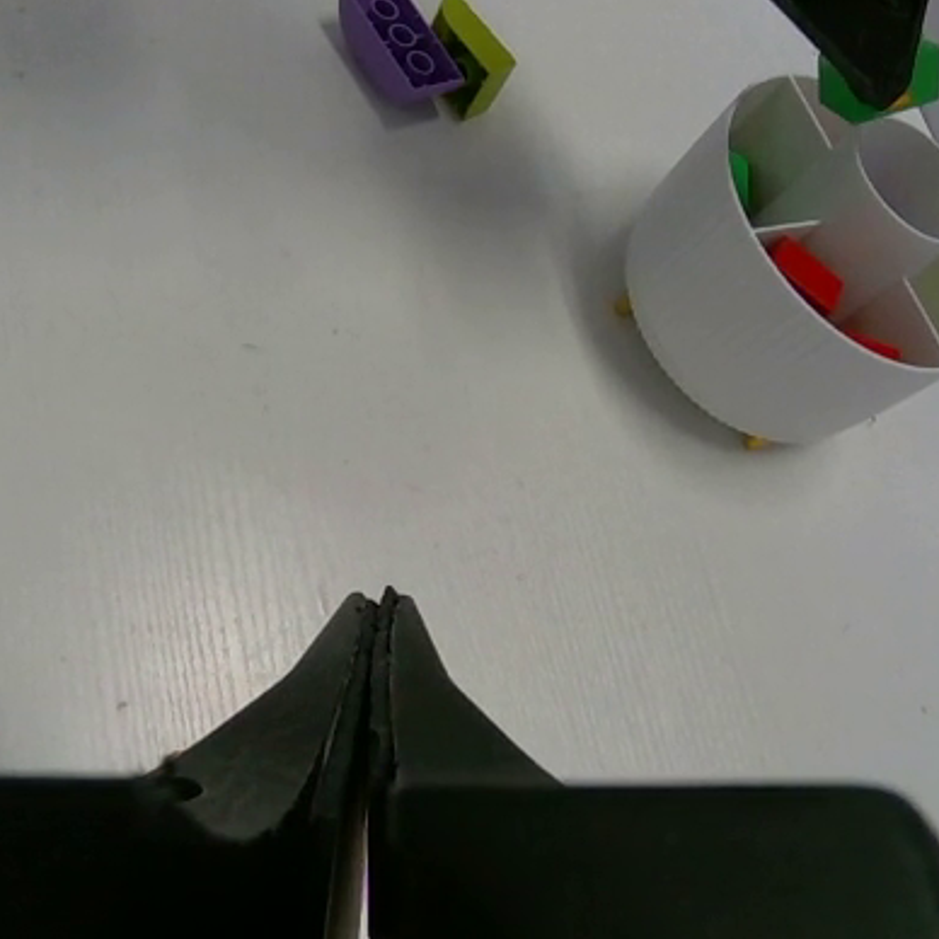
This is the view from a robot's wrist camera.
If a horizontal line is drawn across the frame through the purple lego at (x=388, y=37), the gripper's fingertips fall below it.
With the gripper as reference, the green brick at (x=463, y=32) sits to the right.
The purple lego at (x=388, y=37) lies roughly 36 centimetres from the fingertips.
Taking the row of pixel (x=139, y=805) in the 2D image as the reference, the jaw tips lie above it.
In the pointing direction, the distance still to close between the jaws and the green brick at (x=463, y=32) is 36 centimetres.
